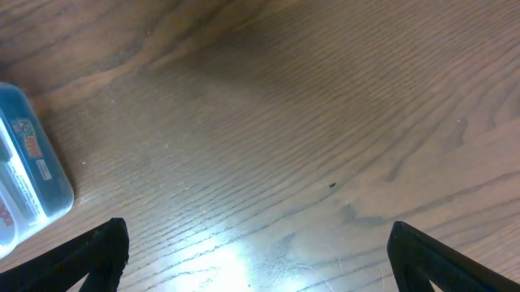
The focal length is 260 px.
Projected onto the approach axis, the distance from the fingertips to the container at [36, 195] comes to 79 millimeters.
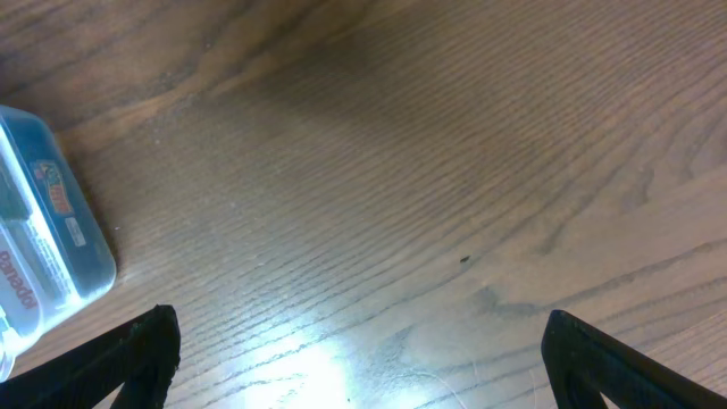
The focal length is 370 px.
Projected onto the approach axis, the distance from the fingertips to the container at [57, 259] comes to 82 millimeters.
